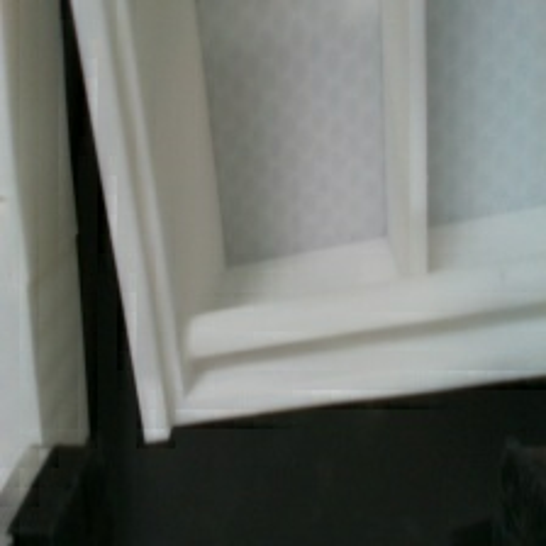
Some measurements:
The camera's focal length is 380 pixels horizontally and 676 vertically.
lens-to-spot at pixel <218, 478> distance: 17.4 cm
far object the spot at pixel <166, 454> vs the spot at pixel <381, 135>: the spot at pixel <166, 454>
farther of the spot at pixel <332, 303> and the spot at pixel <220, 193>: the spot at pixel <220, 193>
the spot at pixel <310, 271>–the spot at pixel <332, 303> distance: 4.2 cm
point-to-point distance the spot at pixel <286, 54>–the spot at pixel <381, 135>: 3.7 cm
d(the spot at pixel <218, 478>, the spot at pixel <220, 193>): 7.5 cm
